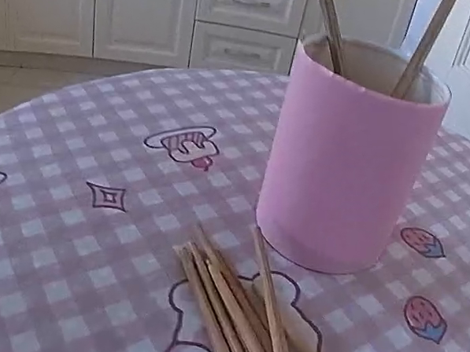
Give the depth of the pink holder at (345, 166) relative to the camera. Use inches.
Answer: 8.4 inches
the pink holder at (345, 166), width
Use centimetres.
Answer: 7.5 centimetres
